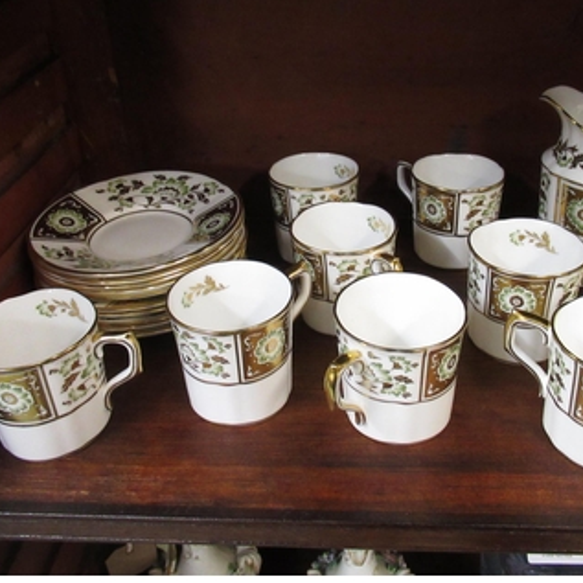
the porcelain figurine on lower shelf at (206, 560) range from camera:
63.0 centimeters.
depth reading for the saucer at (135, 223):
64.2 centimeters.
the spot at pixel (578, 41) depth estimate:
64.4 centimeters.
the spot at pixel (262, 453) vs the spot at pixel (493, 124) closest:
The spot at pixel (262, 453).
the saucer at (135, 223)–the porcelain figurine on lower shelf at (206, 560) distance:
19.1 centimeters.
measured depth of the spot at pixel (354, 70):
66.1 centimeters.
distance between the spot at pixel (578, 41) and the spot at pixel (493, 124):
6.8 centimeters.
